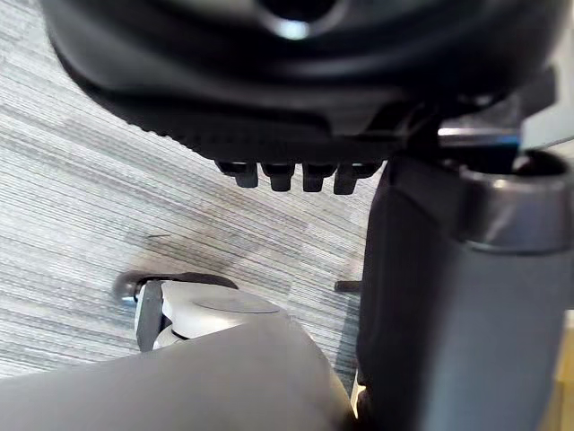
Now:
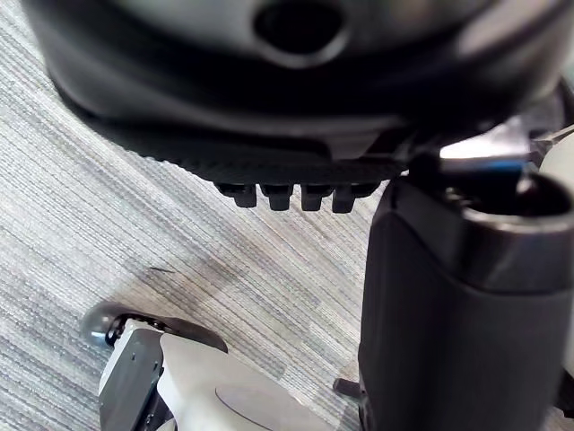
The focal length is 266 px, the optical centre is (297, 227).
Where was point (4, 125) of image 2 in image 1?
out of view
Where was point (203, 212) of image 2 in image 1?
[174, 175]
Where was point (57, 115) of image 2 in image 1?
[6, 124]
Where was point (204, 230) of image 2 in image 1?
[181, 191]
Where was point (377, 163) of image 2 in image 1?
on the gripper
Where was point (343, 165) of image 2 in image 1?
on the gripper
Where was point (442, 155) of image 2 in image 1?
moved
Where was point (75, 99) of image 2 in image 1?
on the gripper
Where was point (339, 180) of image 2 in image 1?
on the gripper
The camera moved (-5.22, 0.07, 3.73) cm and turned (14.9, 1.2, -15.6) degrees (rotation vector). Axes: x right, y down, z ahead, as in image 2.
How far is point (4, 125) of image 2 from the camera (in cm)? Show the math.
Same point in image 1: out of view, so can't triangulate
Depth ≈ 35.7 cm
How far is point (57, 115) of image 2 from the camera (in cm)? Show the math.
Same point in image 1: (6, 124)
Lens distortion: too large to triangulate
Depth ≈ 38.5 cm
